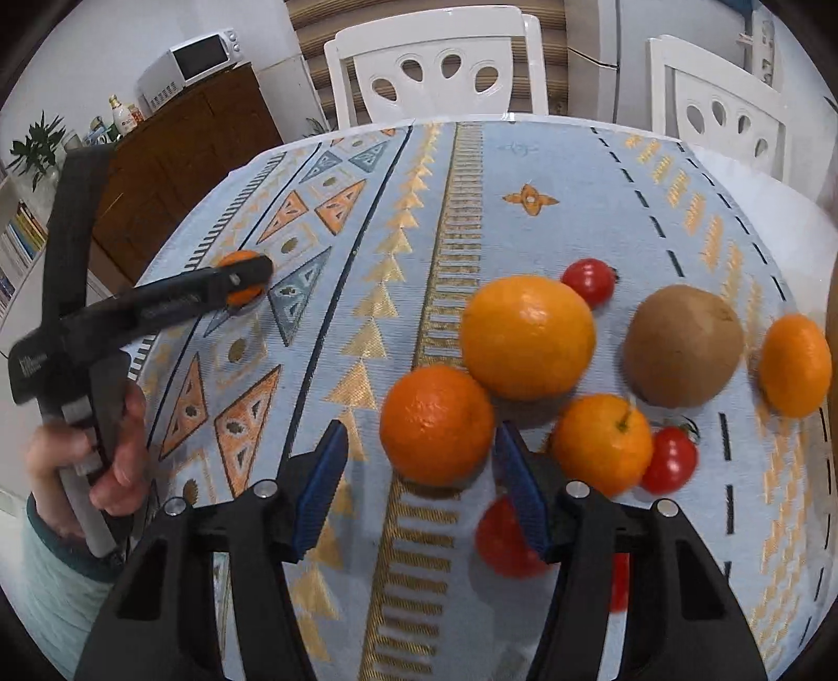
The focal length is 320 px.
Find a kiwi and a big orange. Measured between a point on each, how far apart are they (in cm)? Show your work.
Kiwi: at (685, 339), depth ~ 9.3 cm
Big orange: at (528, 332), depth ~ 10.7 cm
Offset across the image ~ 6.4 cm
Depth offset = 10.7 - 9.3 = 1.4 cm
Distance = sqrt(offset across the image**2 + depth offset**2) = sqrt(6.4**2 + 1.4**2) = 6.6 cm
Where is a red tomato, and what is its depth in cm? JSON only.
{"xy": [504, 549], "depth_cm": 9.0}
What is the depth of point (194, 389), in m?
0.183
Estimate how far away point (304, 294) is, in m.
0.207
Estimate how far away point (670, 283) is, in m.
0.159
